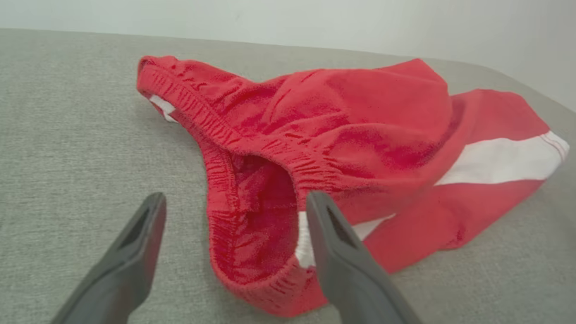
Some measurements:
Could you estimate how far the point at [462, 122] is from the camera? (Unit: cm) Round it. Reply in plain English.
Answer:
The distance from the camera to the point at [462, 122] comes out to 27 cm.
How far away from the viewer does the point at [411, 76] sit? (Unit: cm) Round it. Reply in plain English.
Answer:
The point at [411, 76] has a depth from the camera of 26 cm.
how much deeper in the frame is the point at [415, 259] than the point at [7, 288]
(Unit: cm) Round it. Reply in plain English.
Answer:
Subtracting the depth of the point at [7, 288] from that of the point at [415, 259] gives 9 cm.
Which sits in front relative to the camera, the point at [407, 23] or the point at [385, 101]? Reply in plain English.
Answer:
Between the point at [407, 23] and the point at [385, 101], the one more in the foreground is the point at [385, 101].
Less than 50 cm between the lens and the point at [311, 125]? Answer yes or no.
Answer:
yes
